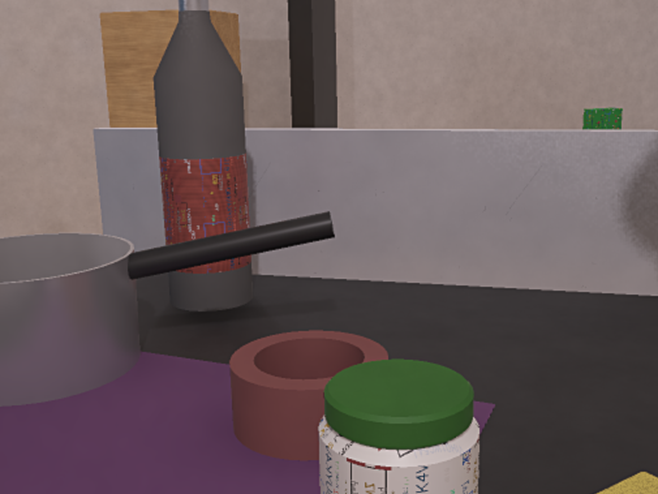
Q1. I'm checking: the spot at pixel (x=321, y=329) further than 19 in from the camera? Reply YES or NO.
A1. YES

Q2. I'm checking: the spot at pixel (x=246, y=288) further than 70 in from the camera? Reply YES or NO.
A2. NO

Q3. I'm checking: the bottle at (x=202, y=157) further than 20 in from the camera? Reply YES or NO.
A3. YES

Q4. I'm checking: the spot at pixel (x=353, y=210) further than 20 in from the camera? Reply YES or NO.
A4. YES

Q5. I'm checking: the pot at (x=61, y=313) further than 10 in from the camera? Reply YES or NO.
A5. YES

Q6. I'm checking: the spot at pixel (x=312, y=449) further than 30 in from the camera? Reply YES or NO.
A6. NO

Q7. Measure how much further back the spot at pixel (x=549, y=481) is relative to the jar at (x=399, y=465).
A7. 5.5 in

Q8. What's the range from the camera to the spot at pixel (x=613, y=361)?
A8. 25.0 in

